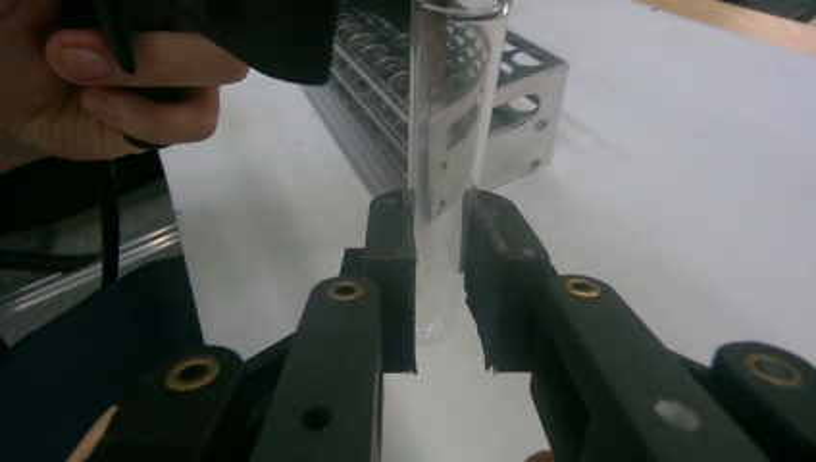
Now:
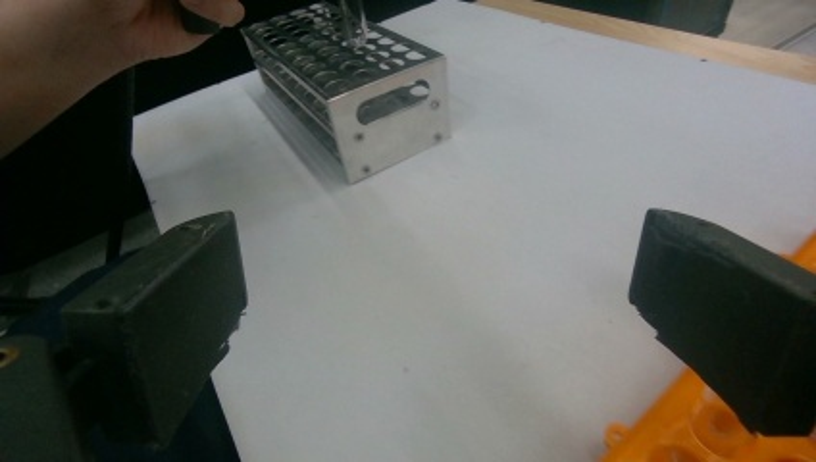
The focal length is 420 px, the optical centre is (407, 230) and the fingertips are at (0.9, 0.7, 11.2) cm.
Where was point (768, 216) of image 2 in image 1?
out of view
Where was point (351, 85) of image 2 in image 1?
[444, 99]
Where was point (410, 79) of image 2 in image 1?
[519, 94]
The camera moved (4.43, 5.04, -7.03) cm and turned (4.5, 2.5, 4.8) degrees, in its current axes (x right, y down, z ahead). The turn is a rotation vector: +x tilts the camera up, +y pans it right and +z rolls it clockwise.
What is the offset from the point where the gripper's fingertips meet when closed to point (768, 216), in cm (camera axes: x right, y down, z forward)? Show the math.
In image 1: out of view, so can't triangulate
Depth by eye ≈ 25.4 cm
Right of the camera ≈ 22.1 cm
Down from the camera ≈ -0.9 cm
Offset = (right, down, depth) - fingertips = (22.1, -0.9, 25.4) - (0.9, 0.7, 11.2) = (21.2, -1.6, 14.2) cm
Between the fingers? no
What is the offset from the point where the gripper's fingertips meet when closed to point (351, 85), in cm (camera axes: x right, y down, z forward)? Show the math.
In image 1: (444, 99)
Lens distortion: small
With the camera's turn undone = (444, 99) rotated by (-4.5, -2.5, -4.8) degrees = (416, 133)
Shift in x = 416 - 351 = 65 px
Pixels from centre = 416 - 407 = 9 px
Depth = (focal length * move right - pixels from centre * move ahead) / shift = (420 * 4.43 - 9 * (-7.03)) / 65 = (1860.6 - (-63.27)) / 65 = 1923.87 / 65 = 29.6 cm
Right of the camera = (x - centre x) * depth / focal length = (351 - 407) * 29.6 / 420 = -3.9 cm
Down from the camera = (y - centre y) * depth / focal length = (85 - 230) * 29.6 / 420 = -10.2 cm
Offset = (right, down, depth) - fingertips = (-3.9, -10.2, 29.6) - (0.9, 0.7, 11.2) = (-4.8, -10.9, 18.4) cm
Between the fingers? no
